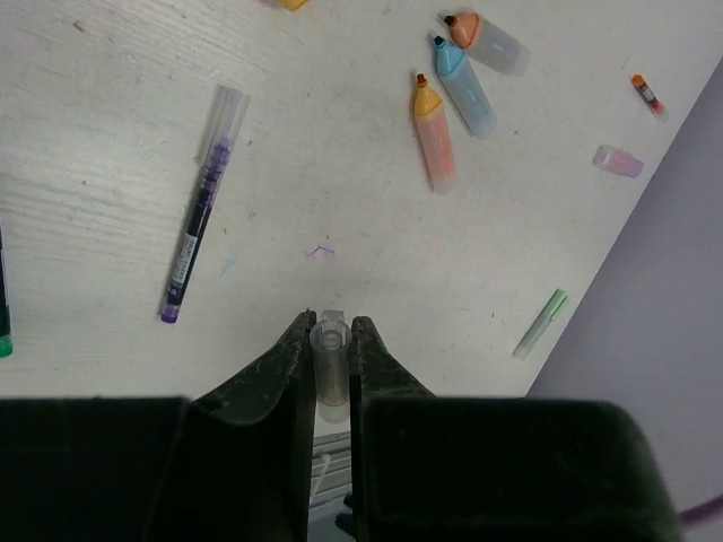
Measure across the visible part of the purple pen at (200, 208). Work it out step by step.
True span ≈ 14.0 cm
Edge pixels: (169, 323), (234, 90)
Apparent span = √((234 − 169)² + (323 − 90)²) = 242 px
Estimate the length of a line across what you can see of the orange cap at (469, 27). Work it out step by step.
True span ≈ 2.4 cm
Edge pixels: (451, 35), (482, 22)
Apparent span = √((482 − 451)² + (35 − 22)²) = 34 px
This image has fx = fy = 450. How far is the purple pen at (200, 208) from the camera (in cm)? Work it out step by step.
Distance = focal length × true span ÷ apparent span = 450 × 14.0 ÷ 242 = 26.0 cm
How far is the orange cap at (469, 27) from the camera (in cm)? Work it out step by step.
Distance = focal length × true span ÷ apparent span = 450 × 2.4 ÷ 34 = 31.8 cm
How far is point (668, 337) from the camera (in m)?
0.693
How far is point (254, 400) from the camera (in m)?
0.078
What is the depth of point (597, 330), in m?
0.761
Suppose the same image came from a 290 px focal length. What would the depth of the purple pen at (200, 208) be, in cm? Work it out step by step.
Distance = focal length × true span ÷ apparent span = 290 × 14.0 ÷ 242 = 16.8 cm
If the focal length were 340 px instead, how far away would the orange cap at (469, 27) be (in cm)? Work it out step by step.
Distance = focal length × true span ÷ apparent span = 340 × 2.4 ÷ 34 = 24.0 cm
